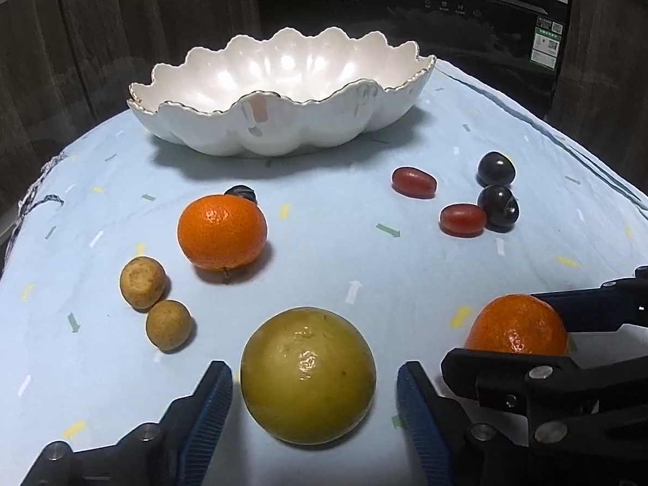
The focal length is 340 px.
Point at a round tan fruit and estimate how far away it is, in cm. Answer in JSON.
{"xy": [307, 376], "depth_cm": 9.3}
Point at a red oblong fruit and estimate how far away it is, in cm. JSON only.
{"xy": [462, 218], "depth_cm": 17.9}
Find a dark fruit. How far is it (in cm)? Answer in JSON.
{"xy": [496, 169], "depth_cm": 20.3}
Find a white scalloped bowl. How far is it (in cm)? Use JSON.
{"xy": [277, 95], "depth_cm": 17.2}
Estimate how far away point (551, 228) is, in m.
0.186
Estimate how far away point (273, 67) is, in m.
0.353
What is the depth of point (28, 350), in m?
0.144
